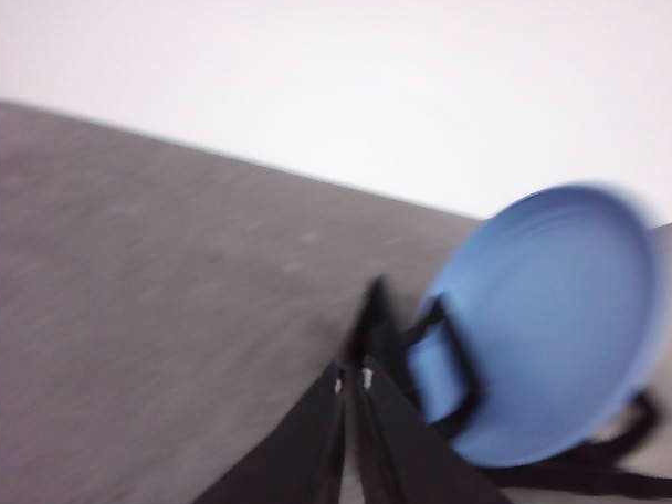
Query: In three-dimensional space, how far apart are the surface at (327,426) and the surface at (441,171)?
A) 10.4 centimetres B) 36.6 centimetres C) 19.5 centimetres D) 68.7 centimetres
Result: D
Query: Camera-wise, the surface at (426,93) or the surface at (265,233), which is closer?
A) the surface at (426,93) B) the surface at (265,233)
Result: B
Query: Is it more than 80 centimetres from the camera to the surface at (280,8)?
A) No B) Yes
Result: A
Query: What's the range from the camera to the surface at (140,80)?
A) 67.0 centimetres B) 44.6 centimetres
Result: A
